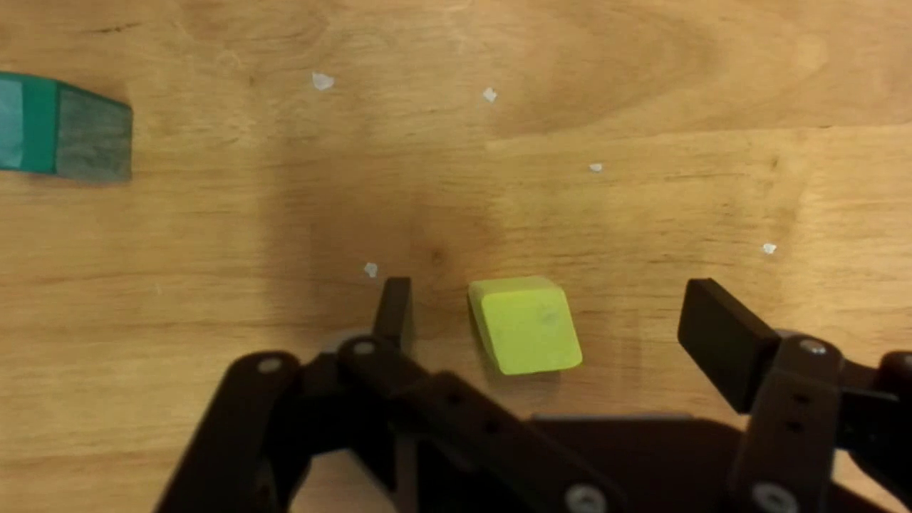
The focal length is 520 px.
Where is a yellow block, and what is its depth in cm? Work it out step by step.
Position in the image: (531, 330)
Endpoints: (512, 278), (536, 373)
Size in pixels = sqrt((536 - 512)^2 + (373 - 278)^2) = 98 px
Actual size: about 3.7 cm
Depth = focal length * actual size / size in pixels = 520 * 3.7 / 98 = 19.6 cm
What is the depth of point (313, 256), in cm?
20.5
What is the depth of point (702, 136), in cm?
21.6
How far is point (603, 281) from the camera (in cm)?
21.5
